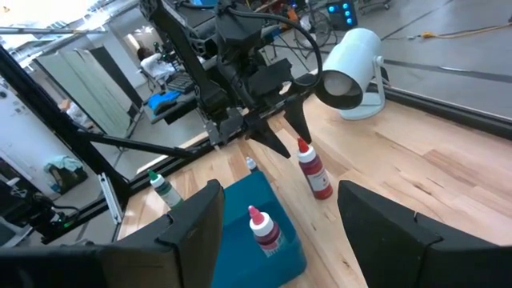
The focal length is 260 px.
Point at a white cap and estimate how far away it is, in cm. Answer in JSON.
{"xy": [262, 229], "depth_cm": 31.6}
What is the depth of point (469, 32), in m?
2.51
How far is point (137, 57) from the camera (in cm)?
452.4
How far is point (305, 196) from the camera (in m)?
0.47
